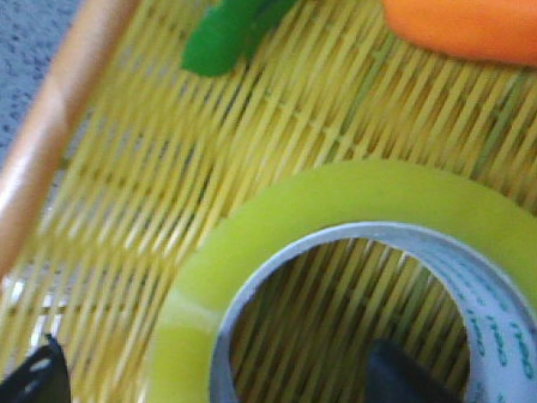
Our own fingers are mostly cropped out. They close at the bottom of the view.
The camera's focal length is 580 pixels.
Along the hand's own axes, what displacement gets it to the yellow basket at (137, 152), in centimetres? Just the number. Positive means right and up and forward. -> [-2.2, 3.0, 7.2]
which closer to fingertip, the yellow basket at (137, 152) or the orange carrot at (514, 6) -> yellow basket
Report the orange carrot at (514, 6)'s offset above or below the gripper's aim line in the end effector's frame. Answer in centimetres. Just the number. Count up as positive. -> 7.0
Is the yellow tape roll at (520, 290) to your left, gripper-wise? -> No.
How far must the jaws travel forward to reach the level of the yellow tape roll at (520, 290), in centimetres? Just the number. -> 2.7
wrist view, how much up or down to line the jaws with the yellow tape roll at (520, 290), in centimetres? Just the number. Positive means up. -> 0.6
